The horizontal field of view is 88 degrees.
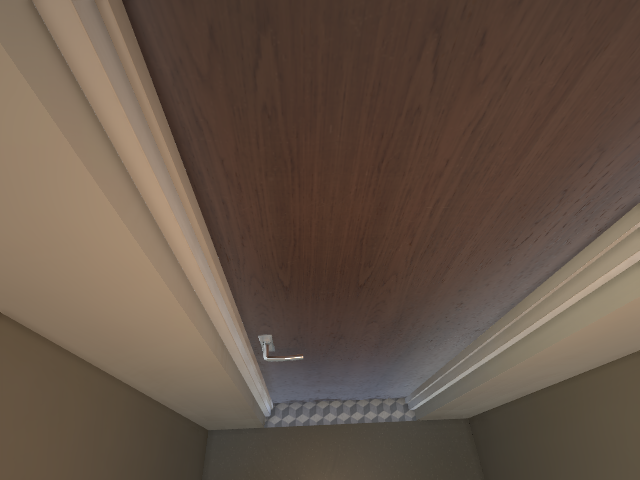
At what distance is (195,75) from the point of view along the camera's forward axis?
1.215ft

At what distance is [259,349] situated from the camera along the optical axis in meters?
1.123

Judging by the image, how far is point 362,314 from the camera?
3.037ft

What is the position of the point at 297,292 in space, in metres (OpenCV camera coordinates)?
(-0.055, 0.128, 0.802)

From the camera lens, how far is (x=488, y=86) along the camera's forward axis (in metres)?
0.397

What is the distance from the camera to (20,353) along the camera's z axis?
596mm

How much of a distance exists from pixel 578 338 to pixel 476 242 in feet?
1.396

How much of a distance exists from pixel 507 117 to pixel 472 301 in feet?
1.920

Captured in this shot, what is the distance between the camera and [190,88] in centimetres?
38.2

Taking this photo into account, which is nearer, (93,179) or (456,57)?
(93,179)

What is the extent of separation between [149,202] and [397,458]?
189.1cm

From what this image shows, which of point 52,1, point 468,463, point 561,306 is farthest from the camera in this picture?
point 468,463

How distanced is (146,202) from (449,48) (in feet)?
1.351

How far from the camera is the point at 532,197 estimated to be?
562 millimetres

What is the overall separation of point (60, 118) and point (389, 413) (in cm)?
202.2

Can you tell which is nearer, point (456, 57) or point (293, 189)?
point (456, 57)

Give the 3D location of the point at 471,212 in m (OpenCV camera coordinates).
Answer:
(0.269, -0.049, 0.587)

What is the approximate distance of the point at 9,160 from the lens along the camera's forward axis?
309mm

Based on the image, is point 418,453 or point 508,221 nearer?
point 508,221

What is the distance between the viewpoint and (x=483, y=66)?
0.377 meters

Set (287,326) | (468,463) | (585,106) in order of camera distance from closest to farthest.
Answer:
(585,106) → (287,326) → (468,463)

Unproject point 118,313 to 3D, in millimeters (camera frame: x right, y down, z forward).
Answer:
(-355, 130, 582)

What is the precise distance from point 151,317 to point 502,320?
936 millimetres
